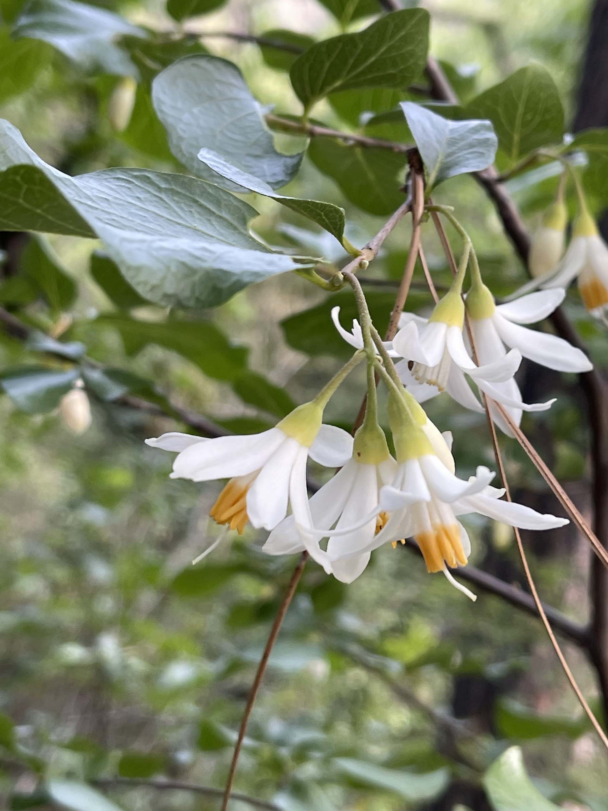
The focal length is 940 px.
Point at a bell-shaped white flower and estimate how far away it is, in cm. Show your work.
Location: (439, 505)
Edges: (381, 489), (566, 523)
Span in the image = √((566 − 381)² + (523 − 489)²) = 188 px
Physical span ≈ 2.6 cm
Distance = focal length × physical span ÷ span in the image = 940 × 2.6 ÷ 188 = 13.0 cm
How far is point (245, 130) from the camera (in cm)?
17.0
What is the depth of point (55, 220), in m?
0.12
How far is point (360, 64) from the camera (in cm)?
18.5
